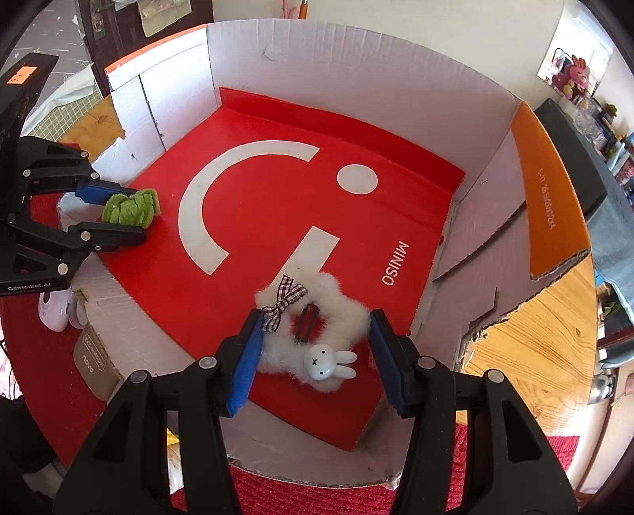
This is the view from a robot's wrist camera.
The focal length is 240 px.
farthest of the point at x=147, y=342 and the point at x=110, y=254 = point at x=110, y=254
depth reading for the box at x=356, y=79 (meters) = 0.161
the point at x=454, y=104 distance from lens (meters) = 0.132
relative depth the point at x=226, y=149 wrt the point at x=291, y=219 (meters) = 0.033
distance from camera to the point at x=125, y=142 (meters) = 0.158
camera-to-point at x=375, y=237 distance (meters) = 0.167
